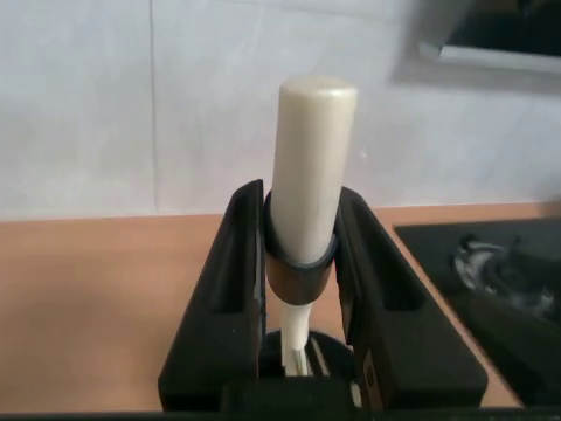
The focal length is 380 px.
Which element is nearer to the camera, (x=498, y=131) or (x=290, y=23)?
(x=290, y=23)

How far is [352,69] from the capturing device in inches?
28.60

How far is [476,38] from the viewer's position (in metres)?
0.69

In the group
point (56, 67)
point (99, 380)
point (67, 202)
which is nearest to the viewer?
point (99, 380)

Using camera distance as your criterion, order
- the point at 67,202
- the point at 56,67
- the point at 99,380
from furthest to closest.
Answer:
the point at 67,202
the point at 56,67
the point at 99,380

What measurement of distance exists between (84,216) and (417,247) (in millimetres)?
686

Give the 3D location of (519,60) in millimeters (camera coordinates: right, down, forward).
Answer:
(419, -263, 675)

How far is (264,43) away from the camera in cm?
65.2

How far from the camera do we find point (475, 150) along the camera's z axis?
89.9 cm

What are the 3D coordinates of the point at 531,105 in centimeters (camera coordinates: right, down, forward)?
(55.1, -23.0, 84.6)

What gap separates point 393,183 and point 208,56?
539mm

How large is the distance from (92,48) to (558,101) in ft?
3.12

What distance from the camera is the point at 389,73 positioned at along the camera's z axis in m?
0.76

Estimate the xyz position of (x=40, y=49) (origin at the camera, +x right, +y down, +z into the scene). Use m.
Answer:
(-0.363, -0.243, 0.563)

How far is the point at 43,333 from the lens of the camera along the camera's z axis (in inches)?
20.24

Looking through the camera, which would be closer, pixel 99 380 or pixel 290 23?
pixel 99 380

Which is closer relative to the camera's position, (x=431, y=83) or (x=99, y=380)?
(x=99, y=380)

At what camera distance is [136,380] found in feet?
1.61

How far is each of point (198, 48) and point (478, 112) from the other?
0.61m

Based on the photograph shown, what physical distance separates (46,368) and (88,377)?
55 mm

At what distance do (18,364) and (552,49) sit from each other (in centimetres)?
93.5

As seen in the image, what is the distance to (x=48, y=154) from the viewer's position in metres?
0.67

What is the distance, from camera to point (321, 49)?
0.69 meters
